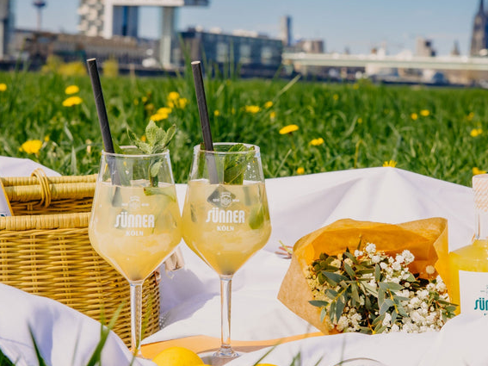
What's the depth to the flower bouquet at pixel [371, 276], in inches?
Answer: 51.6 in
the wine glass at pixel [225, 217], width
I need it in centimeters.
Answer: 9.0 cm
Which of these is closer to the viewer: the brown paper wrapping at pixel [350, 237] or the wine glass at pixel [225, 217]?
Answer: the wine glass
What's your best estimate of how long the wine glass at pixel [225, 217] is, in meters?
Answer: 0.226 m
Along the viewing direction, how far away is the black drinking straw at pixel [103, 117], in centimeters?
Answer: 125.4 cm
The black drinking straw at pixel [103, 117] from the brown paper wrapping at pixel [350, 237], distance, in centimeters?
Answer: 32.8 cm
